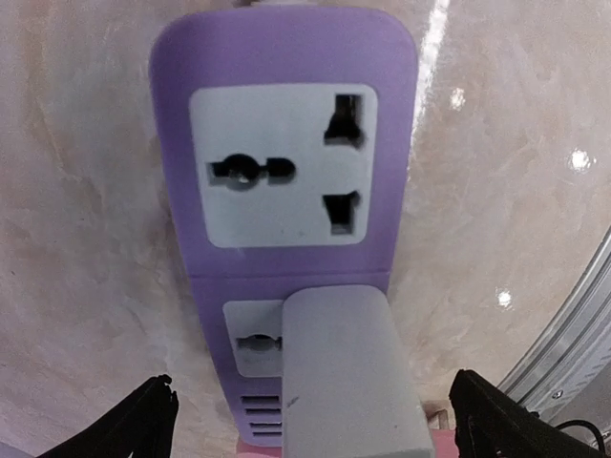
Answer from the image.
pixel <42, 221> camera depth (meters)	0.098
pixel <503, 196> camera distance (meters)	0.103
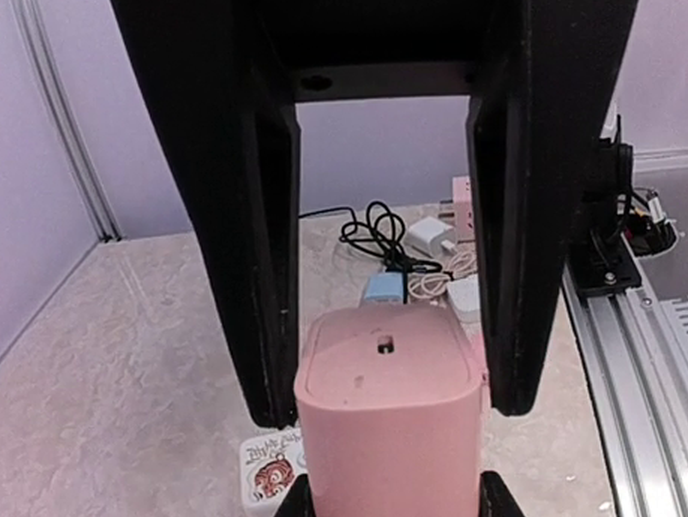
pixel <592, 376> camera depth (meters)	0.404
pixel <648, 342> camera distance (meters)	0.412
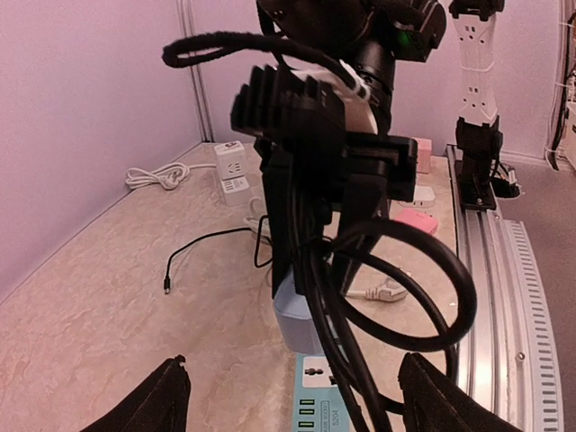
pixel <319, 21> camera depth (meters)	0.170
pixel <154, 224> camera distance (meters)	0.575
